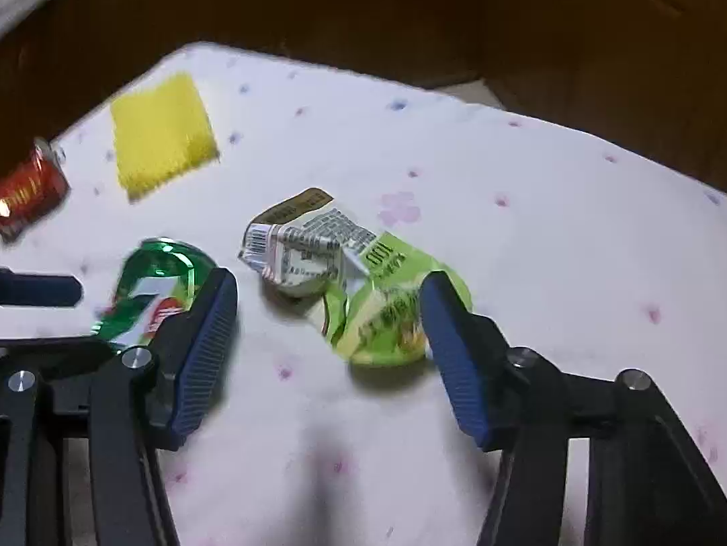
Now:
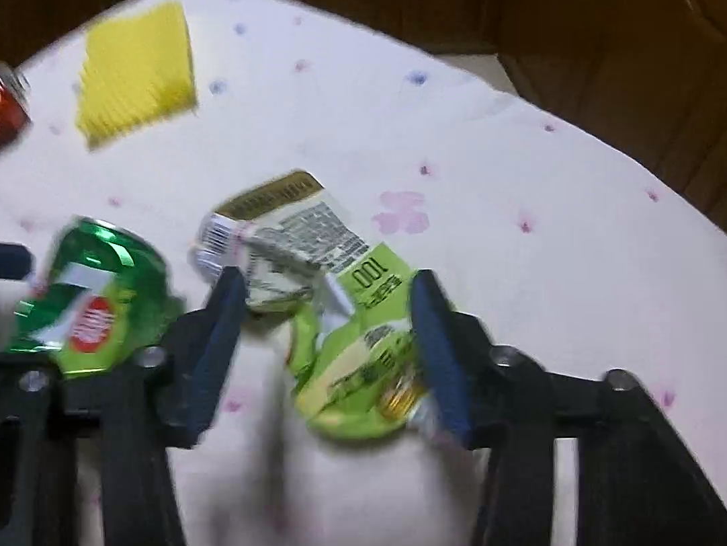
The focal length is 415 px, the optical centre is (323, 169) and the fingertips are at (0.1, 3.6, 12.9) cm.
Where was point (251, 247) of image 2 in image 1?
[284, 241]
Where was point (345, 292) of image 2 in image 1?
[360, 262]
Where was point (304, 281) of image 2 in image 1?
[328, 262]
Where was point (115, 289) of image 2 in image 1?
[182, 288]
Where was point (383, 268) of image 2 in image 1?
[390, 249]
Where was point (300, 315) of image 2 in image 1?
[329, 293]
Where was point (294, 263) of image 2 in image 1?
[319, 248]
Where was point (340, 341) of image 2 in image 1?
[363, 296]
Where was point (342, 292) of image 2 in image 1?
[359, 261]
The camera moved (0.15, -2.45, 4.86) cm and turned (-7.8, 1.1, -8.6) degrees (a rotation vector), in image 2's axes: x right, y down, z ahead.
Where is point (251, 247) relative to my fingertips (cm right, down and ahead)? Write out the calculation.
In image 1: (284, 241)
Lens distortion: small
Corrected for the turn = (284, 241) rotated by (7.8, -1.1, 8.6) degrees = (271, 177)
Parallax in y = 177 - 247 = -70 px
Pixels from centre = 177 - 169 = 8 px
Depth = (focal length * move down - pixels from centre * move ahead) / parallax = (415 * (-2.45) - 8 * 4.86) / (-70) = (-1016.75 - 38.88) / (-70) = -1055.63 / (-70) = 15.1 cm
Right of the camera = (x - centre x) * depth / focal length = (251 - 323) * 15.1 / 415 = -2.6 cm
Down from the camera = (y - centre y) * depth / focal length = (247 - 169) * 15.1 / 415 = 2.8 cm
Offset = (right, down, depth) - fingertips = (-2.6, 2.8, 15.1) - (0.1, 3.6, 12.9) = (-2.7, -0.8, 2.2) cm
Would closing now pinch that exact spot? no
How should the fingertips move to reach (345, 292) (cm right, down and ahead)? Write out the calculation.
In image 1: (360, 262)
Lens distortion: small
Corrected for the turn = (360, 262) rotated by (7.8, -1.1, 8.6) degrees = (341, 208)
Parallax in y = 208 - 292 = -84 px
Pixels from centre = 208 - 169 = 39 px
Depth = (focal length * move down - pixels from centre * move ahead) / parallax = (415 * (-2.45) - 39 * 4.86) / (-84) = (-1016.75 - 189.54) / (-84) = -1206.29 / (-84) = 14.4 cm
Right of the camera = (x - centre x) * depth / focal length = (345 - 323) * 14.4 / 415 = 0.8 cm
Down from the camera = (y - centre y) * depth / focal length = (292 - 169) * 14.4 / 415 = 4.3 cm
Offset = (right, down, depth) - fingertips = (0.8, 4.3, 14.4) - (0.1, 3.6, 12.9) = (0.7, 0.7, 1.5) cm
Would closing now pinch that exact spot? maybe
